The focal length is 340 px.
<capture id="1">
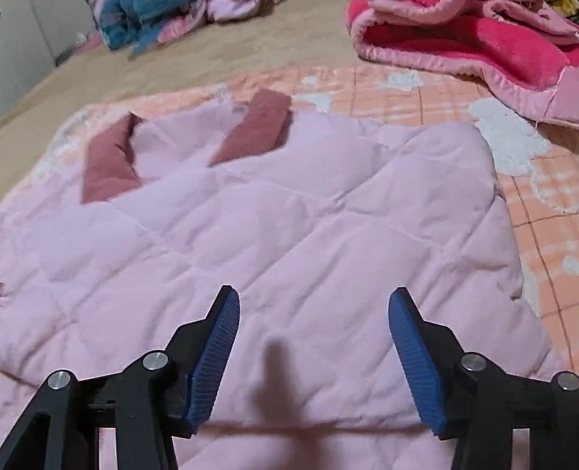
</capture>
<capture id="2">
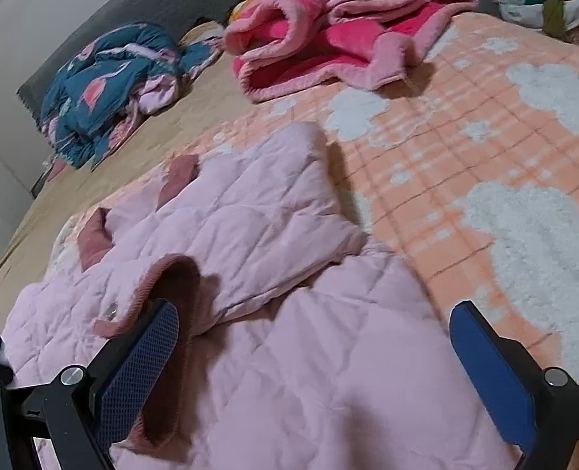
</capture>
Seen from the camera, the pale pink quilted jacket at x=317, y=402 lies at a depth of 6.6 in.
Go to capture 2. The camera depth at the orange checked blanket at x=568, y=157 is 7.9 in.
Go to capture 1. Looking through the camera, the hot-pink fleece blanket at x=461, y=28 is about 15.2 in away.
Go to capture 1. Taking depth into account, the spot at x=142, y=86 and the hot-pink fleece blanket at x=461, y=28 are 23.7 in apart.
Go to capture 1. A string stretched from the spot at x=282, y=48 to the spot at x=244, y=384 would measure 23.3 in.
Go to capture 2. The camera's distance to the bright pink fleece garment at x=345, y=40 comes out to 18.4 in.
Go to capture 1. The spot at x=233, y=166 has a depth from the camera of 9.3 in.
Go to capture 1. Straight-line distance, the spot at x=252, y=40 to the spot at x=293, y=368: 27.1 in.
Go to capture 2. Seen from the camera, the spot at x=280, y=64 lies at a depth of 23.3 in.
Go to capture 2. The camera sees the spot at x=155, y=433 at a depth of 7.6 in.
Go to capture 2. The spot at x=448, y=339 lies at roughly 6.2 in from the camera.
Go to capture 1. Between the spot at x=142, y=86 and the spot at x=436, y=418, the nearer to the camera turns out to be the spot at x=436, y=418.
